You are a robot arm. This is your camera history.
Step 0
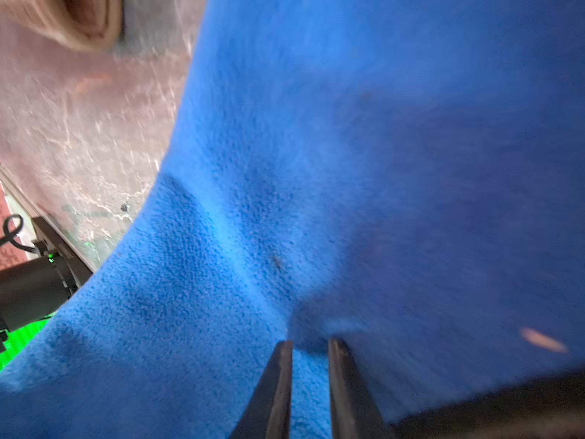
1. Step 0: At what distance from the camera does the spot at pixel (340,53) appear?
6.5 cm
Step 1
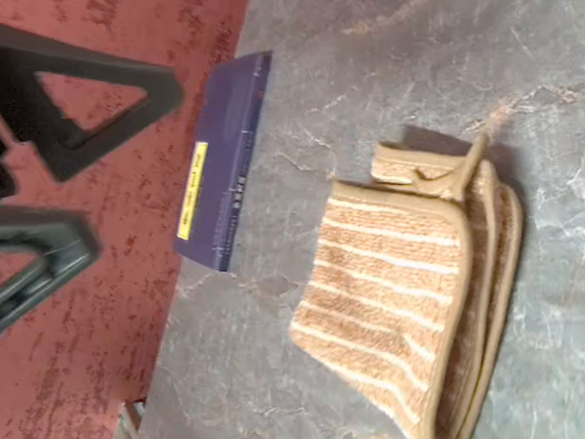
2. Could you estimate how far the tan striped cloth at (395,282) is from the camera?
31.1 cm
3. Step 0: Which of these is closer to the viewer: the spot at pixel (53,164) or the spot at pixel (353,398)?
The spot at pixel (353,398)
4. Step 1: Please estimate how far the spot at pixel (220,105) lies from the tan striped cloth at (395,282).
35.1 cm
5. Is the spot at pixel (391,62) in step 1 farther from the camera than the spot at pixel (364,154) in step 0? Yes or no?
Yes
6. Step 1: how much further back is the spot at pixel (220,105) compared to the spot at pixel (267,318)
14.0 cm
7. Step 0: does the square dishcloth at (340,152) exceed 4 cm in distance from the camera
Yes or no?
Yes
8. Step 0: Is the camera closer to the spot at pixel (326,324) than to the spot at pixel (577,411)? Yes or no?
No
